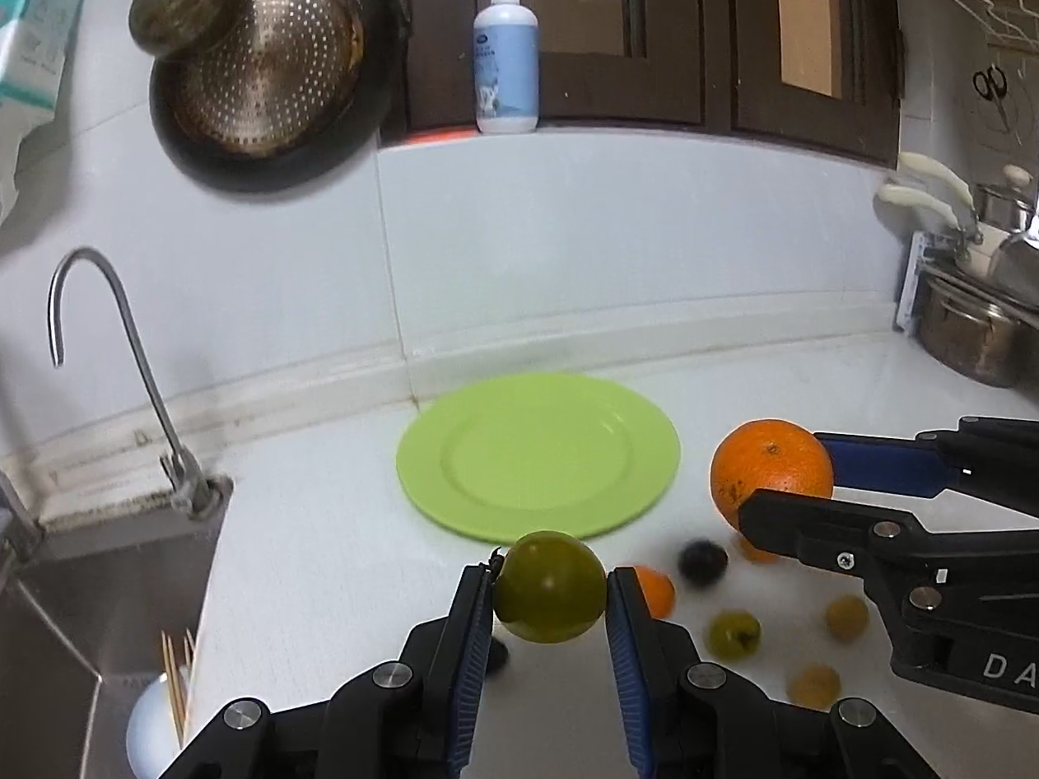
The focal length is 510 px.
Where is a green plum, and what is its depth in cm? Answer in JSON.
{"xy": [551, 586], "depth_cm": 10.9}
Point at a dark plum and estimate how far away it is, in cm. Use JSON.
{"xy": [701, 562], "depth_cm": 27.8}
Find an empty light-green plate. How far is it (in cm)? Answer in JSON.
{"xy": [538, 459], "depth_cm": 39.4}
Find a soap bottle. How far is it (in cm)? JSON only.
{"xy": [507, 59], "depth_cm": 34.5}
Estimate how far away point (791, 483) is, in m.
0.135
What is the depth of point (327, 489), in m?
0.379
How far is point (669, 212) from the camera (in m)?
0.469
